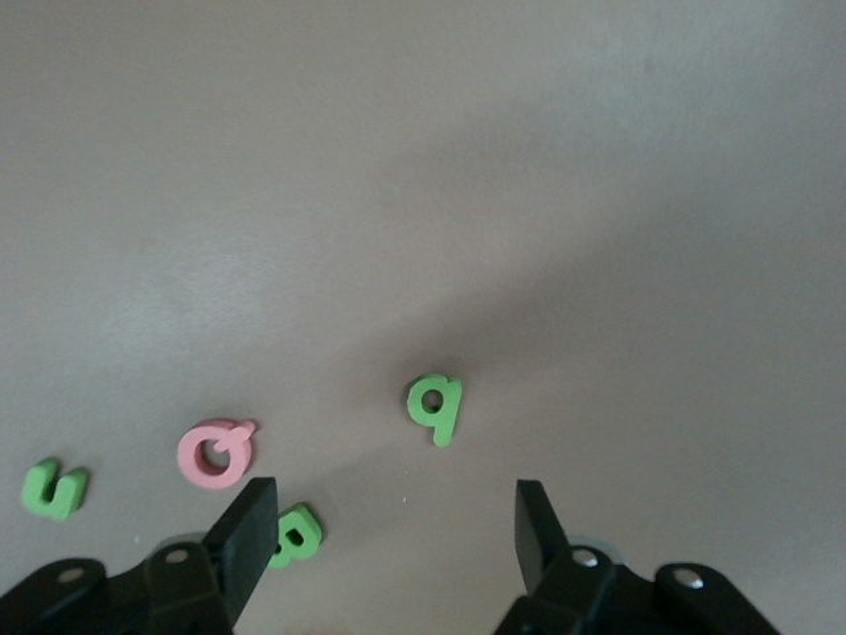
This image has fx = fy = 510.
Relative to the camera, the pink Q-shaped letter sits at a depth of 23.9 centimetres.
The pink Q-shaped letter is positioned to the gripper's left.
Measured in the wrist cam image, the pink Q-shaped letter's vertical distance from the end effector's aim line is 0.3 centimetres up.
